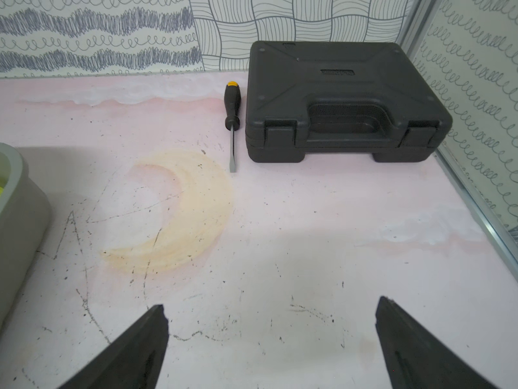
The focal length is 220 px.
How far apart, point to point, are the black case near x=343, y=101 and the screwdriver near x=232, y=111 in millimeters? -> 148 millimeters
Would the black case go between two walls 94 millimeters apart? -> nope
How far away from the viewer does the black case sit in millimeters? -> 250 millimeters
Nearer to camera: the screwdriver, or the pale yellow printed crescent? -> the pale yellow printed crescent
